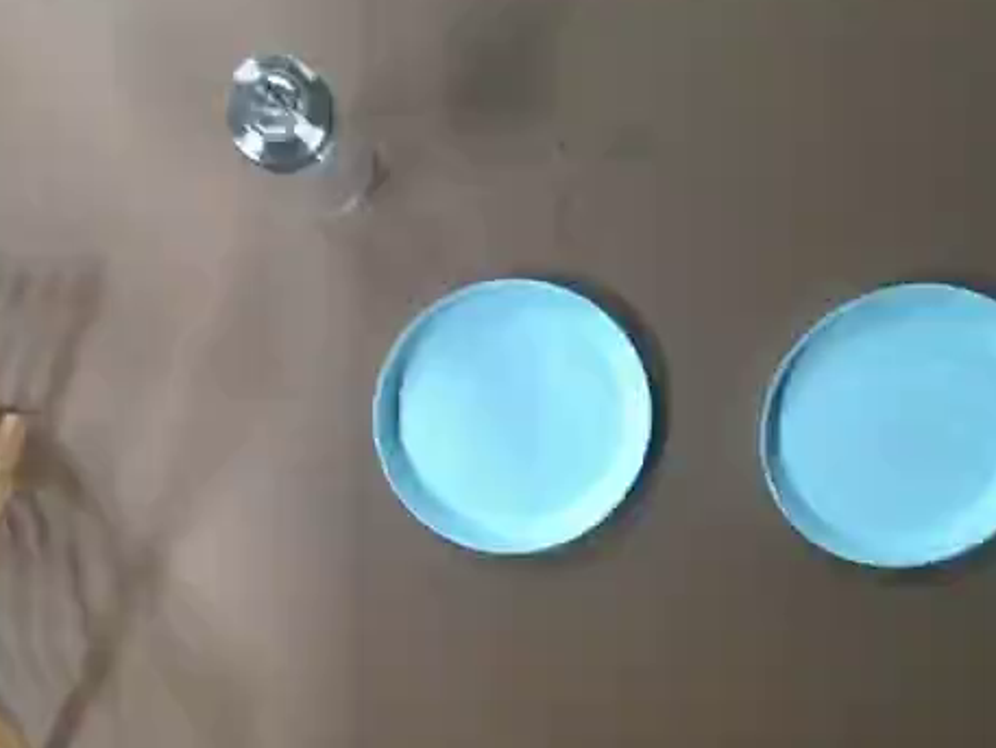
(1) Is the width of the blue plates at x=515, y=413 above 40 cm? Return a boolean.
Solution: False
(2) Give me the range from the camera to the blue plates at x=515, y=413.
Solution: 58.7 cm
